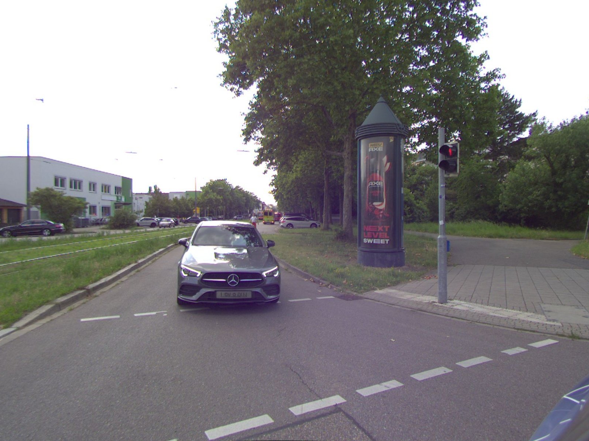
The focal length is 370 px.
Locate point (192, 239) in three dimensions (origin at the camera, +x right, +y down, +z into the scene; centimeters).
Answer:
(-201, 35, 715)

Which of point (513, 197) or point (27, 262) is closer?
point (27, 262)

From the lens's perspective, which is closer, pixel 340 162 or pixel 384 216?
pixel 384 216

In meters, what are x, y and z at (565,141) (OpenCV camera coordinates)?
(18.64, -5.23, 25.80)

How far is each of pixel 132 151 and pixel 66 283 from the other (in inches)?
1363

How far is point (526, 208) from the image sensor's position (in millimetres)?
29474

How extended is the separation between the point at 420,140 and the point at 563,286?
9.91m

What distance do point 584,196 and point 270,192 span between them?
46.1 meters

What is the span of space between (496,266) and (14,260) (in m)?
16.1

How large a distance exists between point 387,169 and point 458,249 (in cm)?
847

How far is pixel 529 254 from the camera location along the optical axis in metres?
15.3

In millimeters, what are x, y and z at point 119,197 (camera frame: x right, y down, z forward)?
(-34159, -4351, 70111)

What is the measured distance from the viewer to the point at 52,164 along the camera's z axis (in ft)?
164

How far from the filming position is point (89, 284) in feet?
23.9

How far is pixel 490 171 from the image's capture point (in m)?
43.0

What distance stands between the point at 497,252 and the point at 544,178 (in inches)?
642

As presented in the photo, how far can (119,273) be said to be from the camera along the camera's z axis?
8.71 meters

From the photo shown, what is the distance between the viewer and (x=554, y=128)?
89.6ft

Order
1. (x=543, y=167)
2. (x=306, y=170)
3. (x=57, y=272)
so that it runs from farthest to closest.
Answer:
(x=306, y=170), (x=543, y=167), (x=57, y=272)

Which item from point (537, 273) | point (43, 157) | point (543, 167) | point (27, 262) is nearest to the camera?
point (537, 273)

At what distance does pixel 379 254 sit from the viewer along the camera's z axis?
1149 centimetres

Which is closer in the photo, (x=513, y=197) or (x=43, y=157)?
(x=513, y=197)

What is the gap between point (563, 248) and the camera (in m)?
17.9
